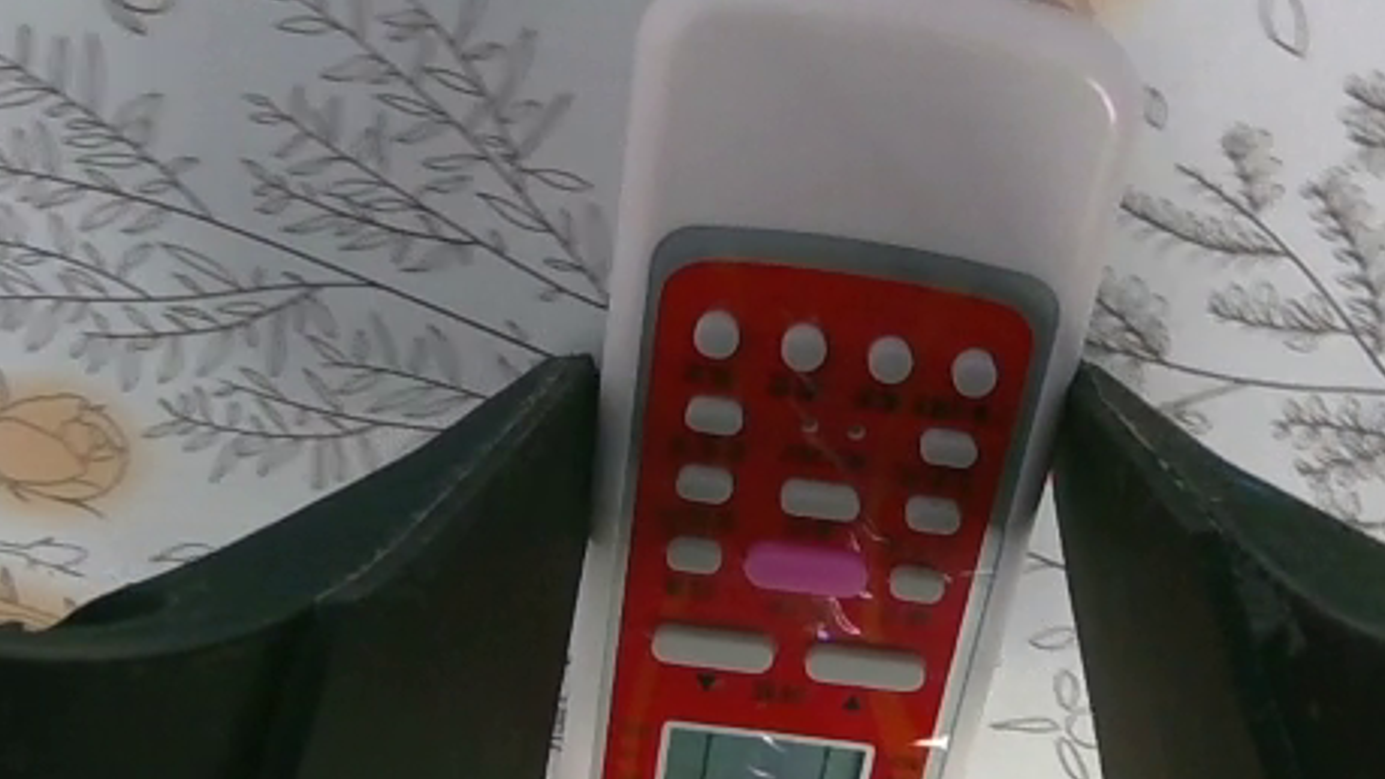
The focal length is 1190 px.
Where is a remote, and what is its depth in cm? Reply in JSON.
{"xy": [876, 164], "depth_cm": 12.4}
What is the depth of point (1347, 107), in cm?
13.9
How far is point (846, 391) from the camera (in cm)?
13.0
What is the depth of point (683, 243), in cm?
12.6
